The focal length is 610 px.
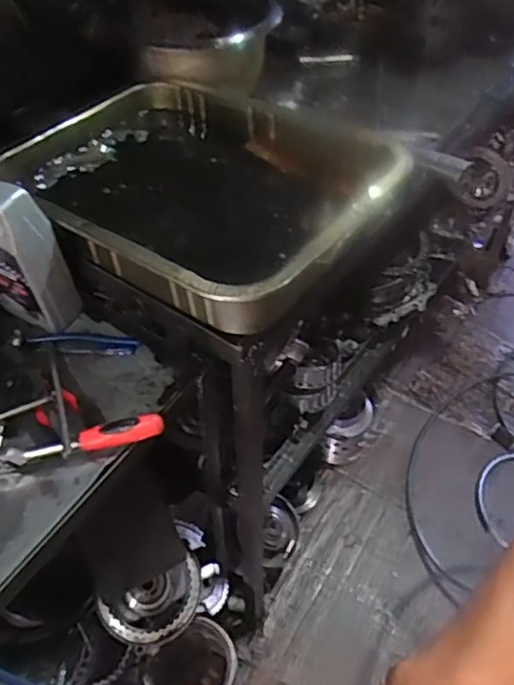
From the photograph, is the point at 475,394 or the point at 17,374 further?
the point at 475,394

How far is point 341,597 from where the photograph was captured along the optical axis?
52.42 inches

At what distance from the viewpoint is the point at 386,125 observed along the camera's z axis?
1164 millimetres

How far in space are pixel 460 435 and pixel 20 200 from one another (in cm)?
121.7

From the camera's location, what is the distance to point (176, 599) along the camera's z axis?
0.95 meters

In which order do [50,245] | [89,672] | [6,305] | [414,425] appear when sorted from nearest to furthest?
[50,245]
[6,305]
[89,672]
[414,425]

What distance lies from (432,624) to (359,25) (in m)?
1.20

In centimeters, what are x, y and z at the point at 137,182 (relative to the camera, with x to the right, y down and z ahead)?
(-17.2, -23.1, 85.9)

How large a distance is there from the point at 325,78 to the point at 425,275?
1.366 feet

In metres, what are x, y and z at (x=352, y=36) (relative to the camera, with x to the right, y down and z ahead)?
(0.191, -0.613, 1.190)

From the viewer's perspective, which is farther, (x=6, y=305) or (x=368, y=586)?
(x=368, y=586)

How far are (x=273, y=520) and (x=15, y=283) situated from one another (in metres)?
0.78

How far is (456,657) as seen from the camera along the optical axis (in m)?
0.35

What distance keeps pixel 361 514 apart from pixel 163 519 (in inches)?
27.38

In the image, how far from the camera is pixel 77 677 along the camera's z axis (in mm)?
874

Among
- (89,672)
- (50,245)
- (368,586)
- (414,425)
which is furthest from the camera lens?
(414,425)

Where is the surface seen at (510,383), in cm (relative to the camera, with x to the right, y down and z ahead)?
(64.1, 10.0, 158.6)

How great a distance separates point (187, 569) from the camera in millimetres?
925

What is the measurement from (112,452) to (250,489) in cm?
37.9

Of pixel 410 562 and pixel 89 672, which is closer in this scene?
pixel 89 672

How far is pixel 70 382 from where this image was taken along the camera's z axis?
2.398 ft

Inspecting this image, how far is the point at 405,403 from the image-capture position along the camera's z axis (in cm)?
158.2

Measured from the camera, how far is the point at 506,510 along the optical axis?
144.7cm
